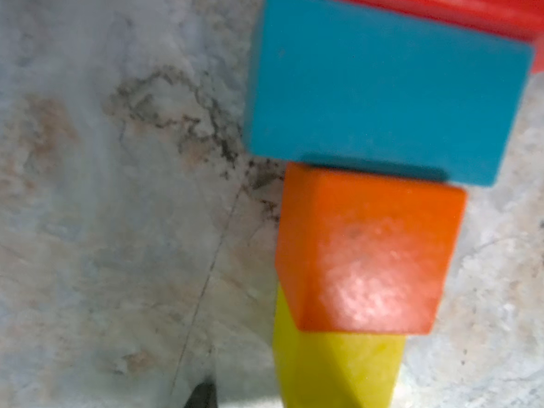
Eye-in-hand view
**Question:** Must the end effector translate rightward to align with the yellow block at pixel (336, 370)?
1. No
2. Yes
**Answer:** 2.

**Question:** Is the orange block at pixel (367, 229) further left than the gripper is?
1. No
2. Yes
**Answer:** 1.

